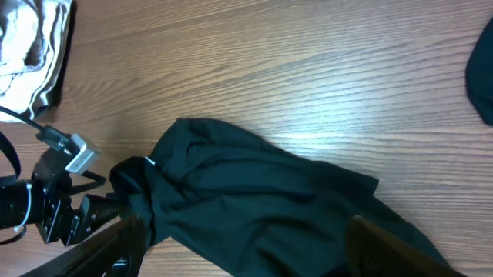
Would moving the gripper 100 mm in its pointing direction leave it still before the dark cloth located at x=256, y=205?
yes
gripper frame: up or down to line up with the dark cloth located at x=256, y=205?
down
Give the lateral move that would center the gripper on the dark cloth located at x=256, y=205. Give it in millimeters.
right 17
